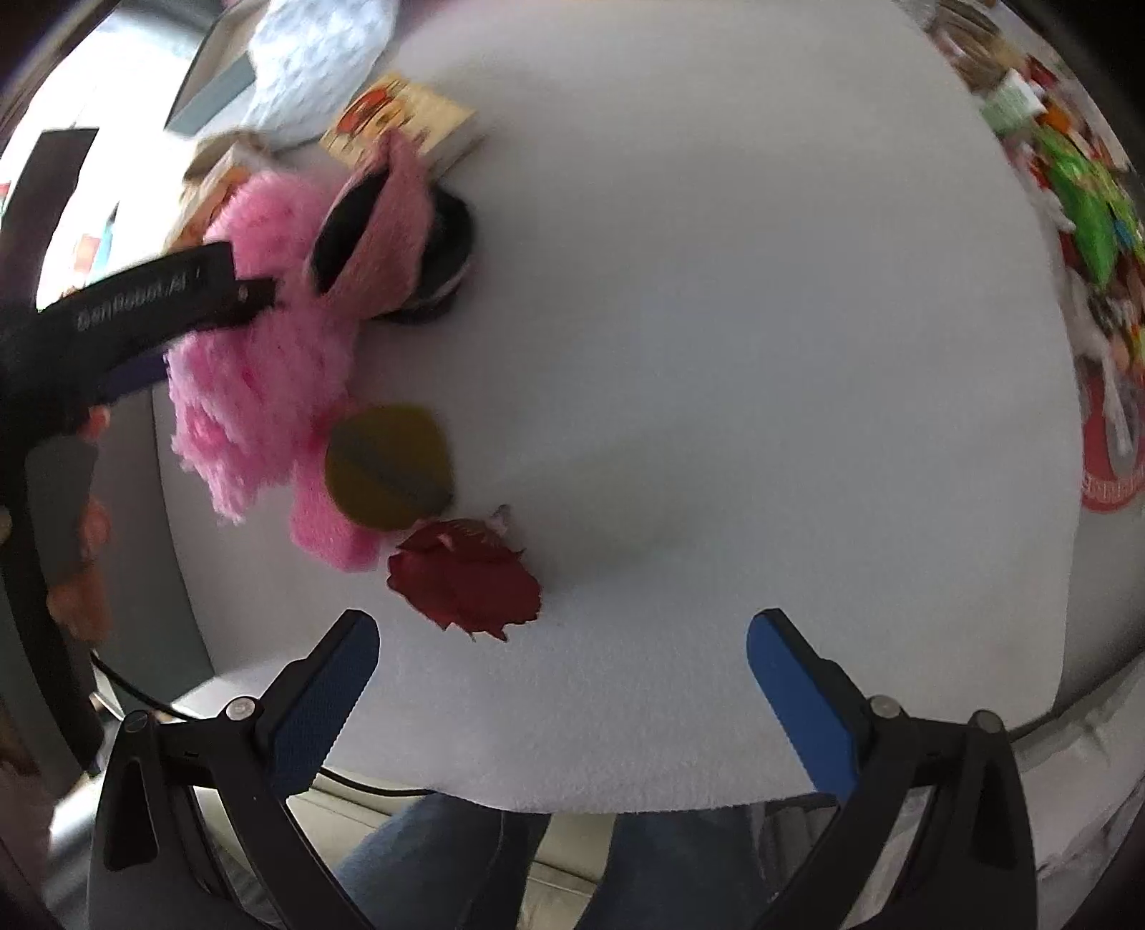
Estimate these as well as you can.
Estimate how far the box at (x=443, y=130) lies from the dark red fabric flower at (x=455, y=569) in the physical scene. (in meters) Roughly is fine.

roughly 0.18 meters

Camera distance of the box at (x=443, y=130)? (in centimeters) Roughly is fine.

roughly 14 centimeters

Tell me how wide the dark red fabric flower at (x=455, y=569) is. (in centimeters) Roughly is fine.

roughly 5 centimeters

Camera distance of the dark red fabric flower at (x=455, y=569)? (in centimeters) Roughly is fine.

roughly 15 centimeters

